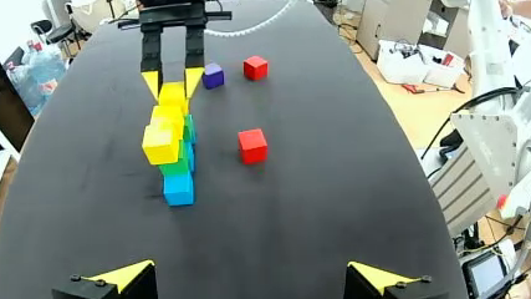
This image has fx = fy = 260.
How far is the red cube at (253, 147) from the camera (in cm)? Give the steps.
Actual size ≈ 4.3 cm
Edges: (250, 129), (256, 163)
Size in pixels = sqrt((256 - 250)^2 + (163 - 129)^2) = 35 px
Distance from the camera = focal length * actual size / size in pixels = 260 * 4.3 / 35 = 31.9 cm
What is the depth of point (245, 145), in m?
0.325
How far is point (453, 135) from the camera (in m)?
1.033
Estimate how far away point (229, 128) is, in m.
0.380
